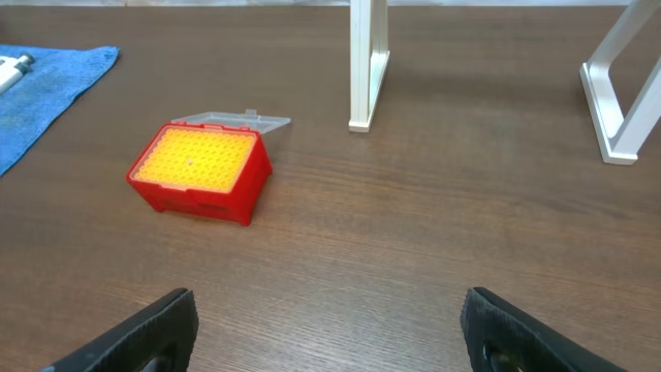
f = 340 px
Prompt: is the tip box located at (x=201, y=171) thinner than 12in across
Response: yep

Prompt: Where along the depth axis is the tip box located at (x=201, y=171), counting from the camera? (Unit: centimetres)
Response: roughly 34.1cm

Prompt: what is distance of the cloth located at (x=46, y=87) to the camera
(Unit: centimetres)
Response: roughly 57.3cm

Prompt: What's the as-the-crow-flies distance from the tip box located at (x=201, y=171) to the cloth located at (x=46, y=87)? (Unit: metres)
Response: roughly 0.450m

